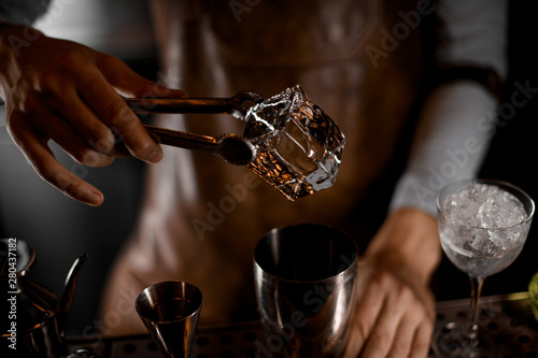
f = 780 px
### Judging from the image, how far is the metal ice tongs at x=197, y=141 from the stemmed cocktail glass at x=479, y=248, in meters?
0.253 m

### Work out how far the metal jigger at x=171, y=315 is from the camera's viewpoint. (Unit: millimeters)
577 mm

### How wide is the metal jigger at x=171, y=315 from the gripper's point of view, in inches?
1.7 in

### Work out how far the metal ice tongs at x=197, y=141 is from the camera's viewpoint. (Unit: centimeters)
51.6 cm

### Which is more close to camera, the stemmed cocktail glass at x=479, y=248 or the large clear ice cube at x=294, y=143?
the large clear ice cube

